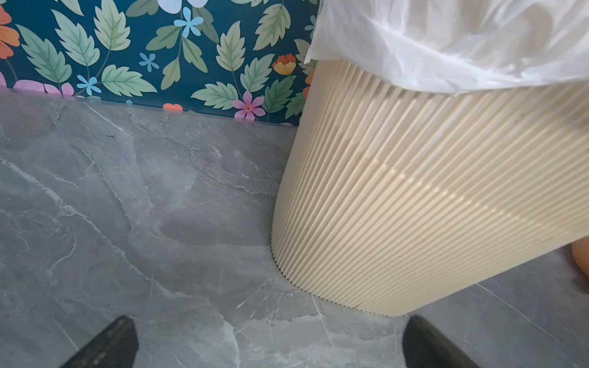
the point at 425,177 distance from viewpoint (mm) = 182
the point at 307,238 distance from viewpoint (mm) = 266
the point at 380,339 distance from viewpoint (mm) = 319
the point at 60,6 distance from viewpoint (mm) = 325
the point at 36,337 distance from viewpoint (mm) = 217
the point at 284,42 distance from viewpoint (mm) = 425
